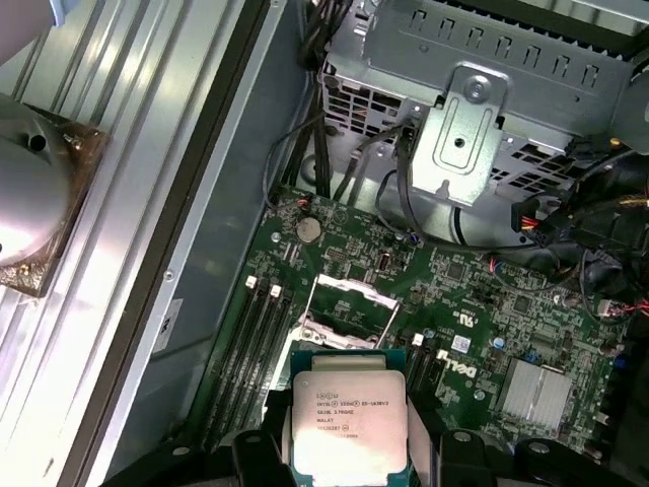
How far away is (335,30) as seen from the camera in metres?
0.25

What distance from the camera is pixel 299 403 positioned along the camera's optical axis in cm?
14.6

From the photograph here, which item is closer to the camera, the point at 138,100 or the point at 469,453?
the point at 469,453

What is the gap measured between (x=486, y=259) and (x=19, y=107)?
40.9cm

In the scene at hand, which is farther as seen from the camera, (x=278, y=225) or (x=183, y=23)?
(x=183, y=23)

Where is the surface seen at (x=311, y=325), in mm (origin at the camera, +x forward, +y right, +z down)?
(312, -10, 59)

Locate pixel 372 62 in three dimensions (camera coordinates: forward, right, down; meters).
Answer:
(0.255, 0.031, -0.119)

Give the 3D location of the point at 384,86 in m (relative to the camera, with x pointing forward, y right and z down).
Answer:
(0.255, 0.038, -0.103)

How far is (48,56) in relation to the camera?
1.202ft

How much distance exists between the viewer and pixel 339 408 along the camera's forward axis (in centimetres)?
14.5

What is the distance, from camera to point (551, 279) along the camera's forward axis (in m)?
0.32

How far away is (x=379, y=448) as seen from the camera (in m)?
0.14

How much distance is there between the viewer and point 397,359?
15.4 cm

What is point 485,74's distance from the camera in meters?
0.25

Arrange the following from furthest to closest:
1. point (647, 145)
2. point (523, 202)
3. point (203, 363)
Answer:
point (203, 363) → point (523, 202) → point (647, 145)

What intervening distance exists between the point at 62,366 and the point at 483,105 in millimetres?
399

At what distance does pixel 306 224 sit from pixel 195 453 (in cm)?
23.5

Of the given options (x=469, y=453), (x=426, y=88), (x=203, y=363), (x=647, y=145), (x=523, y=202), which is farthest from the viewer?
(x=203, y=363)

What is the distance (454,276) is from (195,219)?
219mm

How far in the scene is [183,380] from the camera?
0.960 feet

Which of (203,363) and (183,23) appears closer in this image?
(203,363)

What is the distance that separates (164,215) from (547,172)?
0.26m

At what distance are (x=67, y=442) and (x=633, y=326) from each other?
1.579ft
